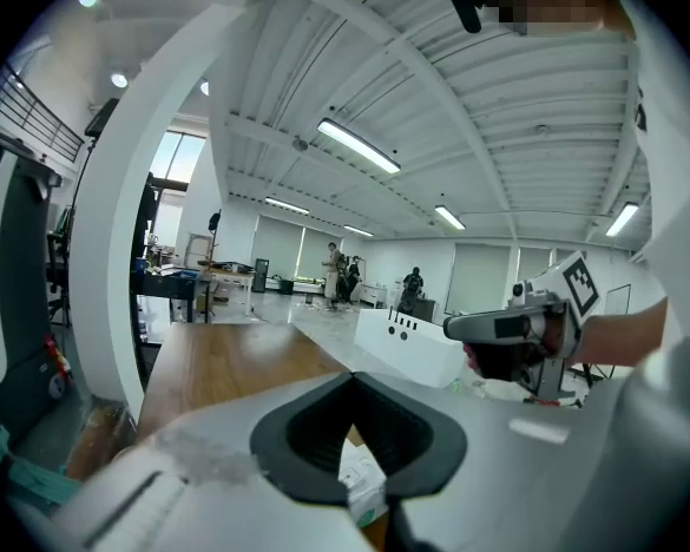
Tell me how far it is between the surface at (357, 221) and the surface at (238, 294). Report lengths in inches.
158.3 inches
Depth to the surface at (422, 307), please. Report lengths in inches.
184.2 inches
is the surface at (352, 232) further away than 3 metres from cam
yes
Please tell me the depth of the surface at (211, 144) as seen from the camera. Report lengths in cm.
201.8 centimetres
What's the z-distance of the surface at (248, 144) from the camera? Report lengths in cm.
245.0 centimetres
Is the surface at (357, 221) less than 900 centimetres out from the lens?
yes
